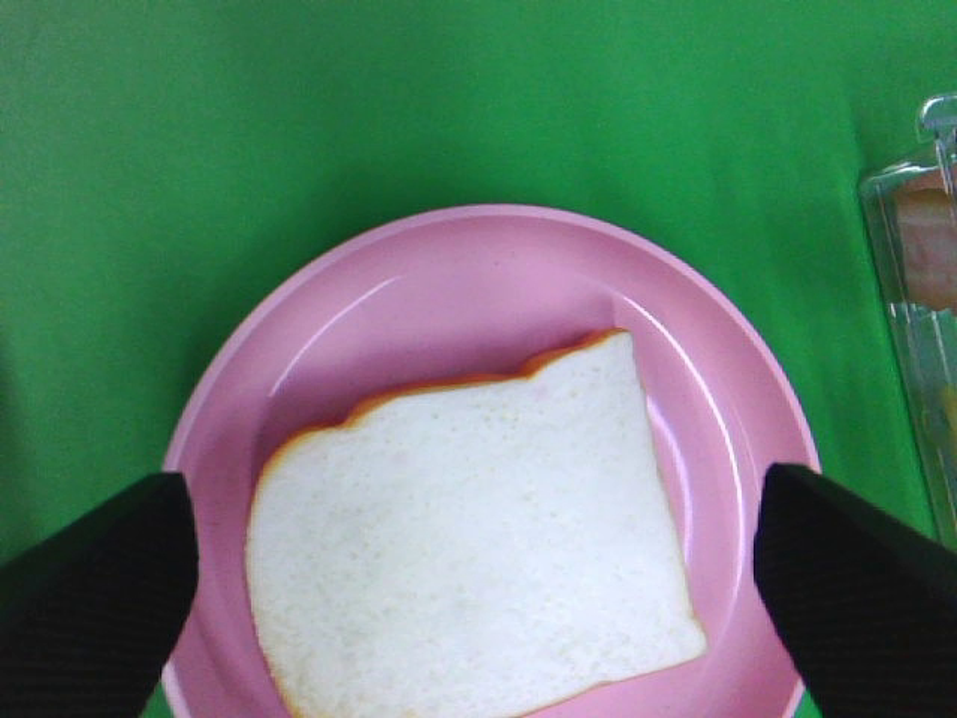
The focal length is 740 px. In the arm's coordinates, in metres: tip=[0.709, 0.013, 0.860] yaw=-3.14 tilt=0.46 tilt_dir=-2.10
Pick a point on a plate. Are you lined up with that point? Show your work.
Plate: pixel (459, 290)
Spot straight below the gripper: (387, 444)
Gap right in the image: about 0.026 m
Gap up in the image: about 0.047 m
Image right, in the arm's axes = (cos(yaw), sin(yaw)) = (cos(-3.14), sin(-3.14)) = (-1.000, -0.002)
Image up, in the arm's axes = (-sin(yaw), cos(yaw)) = (0.002, -1.000)
Move = gap right * image right + gap up * image up = 0.026 * (-1.000, -0.002) + 0.047 * (0.002, -1.000) = (-0.026, -0.047) m
New position = tip + move = (0.709, 0.013) + (-0.026, -0.047) = (0.683, -0.034) m
Distance to move = sqrt((-0.026)^2 + (-0.047)^2) = 0.054 m
Lined up (within 0.02 m)? 0.054 >= 0.02, so no
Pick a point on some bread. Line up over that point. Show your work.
Bread: pixel (464, 552)
Spot straight below the gripper: (387, 444)
Gap right in the image: about 0.024 m
Gap up in the image: about -0.032 m
Image right, in the arm's axes = (cos(yaw), sin(yaw)) = (cos(-3.14), sin(-3.14)) = (-1.000, -0.002)
Image up, in the arm's axes = (-sin(yaw), cos(yaw)) = (0.002, -1.000)
Move = gap right * image right + gap up * image up = 0.024 * (-1.000, -0.002) + (-0.032) * (0.002, -1.000) = (-0.024, 0.032) m
New position = tip + move = (0.709, 0.013) + (-0.024, 0.032) = (0.685, 0.045) m
Distance to move = sqrt((-0.024)^2 + 0.032^2) = 0.040 m
Lined up already (within 0.02 m)? 0.040 >= 0.02, so no
